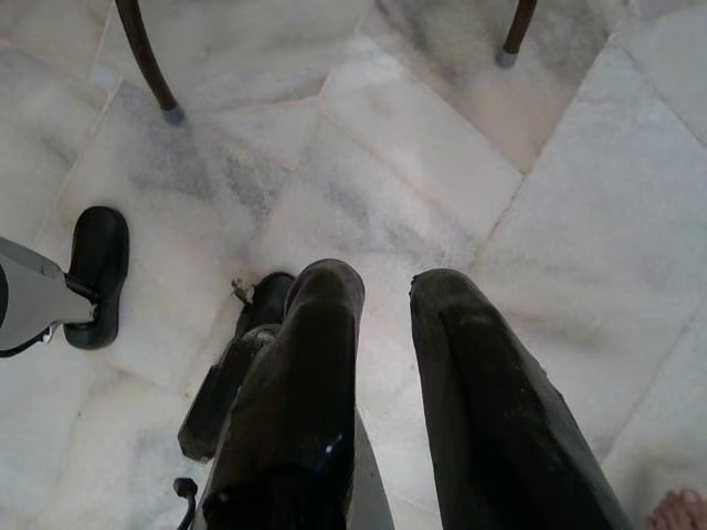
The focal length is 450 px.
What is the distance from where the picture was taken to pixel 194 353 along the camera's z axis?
636 mm

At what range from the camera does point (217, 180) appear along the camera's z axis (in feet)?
2.054

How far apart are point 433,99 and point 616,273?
37.5 centimetres

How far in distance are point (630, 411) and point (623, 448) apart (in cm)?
5.9

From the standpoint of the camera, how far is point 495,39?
0.633 meters

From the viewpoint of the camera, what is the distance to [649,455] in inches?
26.42

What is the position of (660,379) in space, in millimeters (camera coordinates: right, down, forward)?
(478, 188, 666)

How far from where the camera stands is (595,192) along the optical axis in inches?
25.52

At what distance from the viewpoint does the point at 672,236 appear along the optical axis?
0.656 meters

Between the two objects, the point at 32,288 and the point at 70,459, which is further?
the point at 70,459

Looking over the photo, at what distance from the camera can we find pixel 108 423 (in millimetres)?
642

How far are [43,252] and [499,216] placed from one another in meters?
0.651

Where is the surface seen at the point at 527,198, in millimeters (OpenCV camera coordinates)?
(263, -85, 644)

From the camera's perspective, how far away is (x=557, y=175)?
64.4cm

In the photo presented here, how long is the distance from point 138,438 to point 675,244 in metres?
0.845

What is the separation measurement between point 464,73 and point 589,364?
470mm

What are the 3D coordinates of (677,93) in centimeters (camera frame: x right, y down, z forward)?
(48.8, -23.9, 64.6)

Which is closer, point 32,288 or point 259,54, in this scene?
point 32,288

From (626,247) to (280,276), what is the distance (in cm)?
51.5

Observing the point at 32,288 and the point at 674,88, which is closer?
the point at 32,288

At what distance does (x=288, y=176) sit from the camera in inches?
24.77
